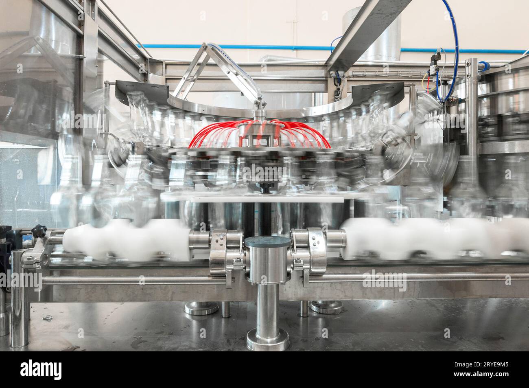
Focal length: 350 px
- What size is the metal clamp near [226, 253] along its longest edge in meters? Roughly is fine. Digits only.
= 0.2
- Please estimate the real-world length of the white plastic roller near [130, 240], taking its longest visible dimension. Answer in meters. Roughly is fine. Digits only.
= 0.5
